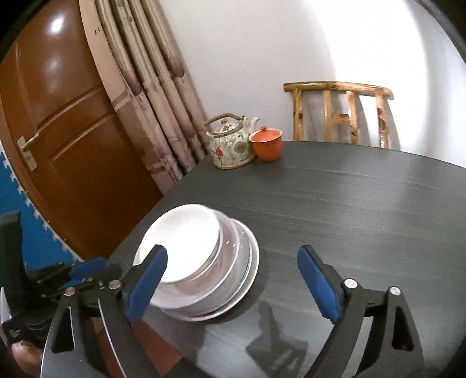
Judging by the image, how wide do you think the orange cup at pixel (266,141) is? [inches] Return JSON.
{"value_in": 3.1}
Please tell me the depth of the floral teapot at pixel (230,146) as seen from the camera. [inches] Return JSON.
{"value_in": 18.0}
